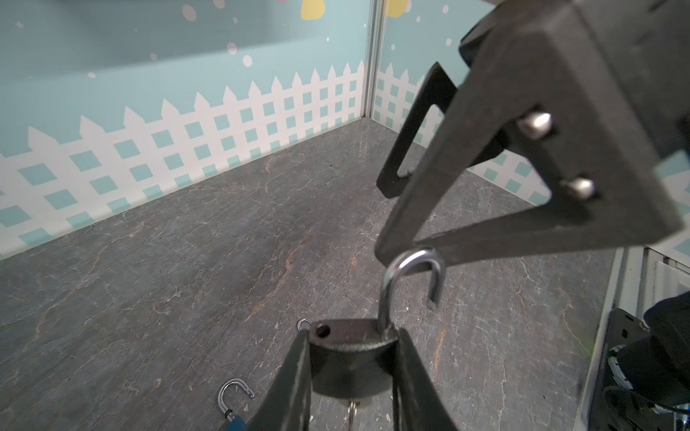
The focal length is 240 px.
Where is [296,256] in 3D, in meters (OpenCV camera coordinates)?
(-0.093, 0.079, 0.423)

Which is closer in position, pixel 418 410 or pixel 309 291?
pixel 418 410

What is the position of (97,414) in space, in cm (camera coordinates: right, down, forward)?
(-27.9, 21.4, 26.6)

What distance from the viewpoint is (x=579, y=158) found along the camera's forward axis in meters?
0.060

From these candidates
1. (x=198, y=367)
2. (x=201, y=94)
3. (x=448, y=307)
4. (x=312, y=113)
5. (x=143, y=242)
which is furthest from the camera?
(x=312, y=113)

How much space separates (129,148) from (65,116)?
0.088 meters

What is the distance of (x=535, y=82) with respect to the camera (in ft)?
0.177

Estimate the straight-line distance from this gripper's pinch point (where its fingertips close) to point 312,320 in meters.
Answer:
0.281

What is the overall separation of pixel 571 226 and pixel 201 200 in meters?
0.573

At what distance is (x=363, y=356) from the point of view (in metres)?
0.082

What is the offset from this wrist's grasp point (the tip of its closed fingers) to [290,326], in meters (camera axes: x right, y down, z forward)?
(-0.084, 0.107, 0.249)

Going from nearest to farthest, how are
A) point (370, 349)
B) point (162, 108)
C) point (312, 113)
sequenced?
point (370, 349) → point (162, 108) → point (312, 113)

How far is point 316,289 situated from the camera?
38.4 centimetres

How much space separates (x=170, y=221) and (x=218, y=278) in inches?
6.69

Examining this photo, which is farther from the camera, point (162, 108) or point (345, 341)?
point (162, 108)

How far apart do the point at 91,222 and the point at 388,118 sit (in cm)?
79.8

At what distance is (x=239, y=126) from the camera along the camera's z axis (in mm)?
590

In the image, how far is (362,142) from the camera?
711 mm

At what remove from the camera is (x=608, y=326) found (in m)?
0.370

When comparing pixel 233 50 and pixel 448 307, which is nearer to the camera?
pixel 448 307

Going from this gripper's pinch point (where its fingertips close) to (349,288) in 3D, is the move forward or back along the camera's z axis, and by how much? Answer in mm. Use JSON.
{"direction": "forward", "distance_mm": 295}

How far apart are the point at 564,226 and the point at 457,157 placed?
1.45 inches

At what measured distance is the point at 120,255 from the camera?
0.402 metres

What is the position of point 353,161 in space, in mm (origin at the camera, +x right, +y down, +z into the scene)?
(11, -117, 641)

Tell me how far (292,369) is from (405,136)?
13.0 centimetres

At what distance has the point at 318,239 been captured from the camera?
1.493 feet

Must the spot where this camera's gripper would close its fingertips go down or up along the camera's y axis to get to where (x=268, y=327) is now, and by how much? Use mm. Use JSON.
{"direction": "down", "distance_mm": 107}
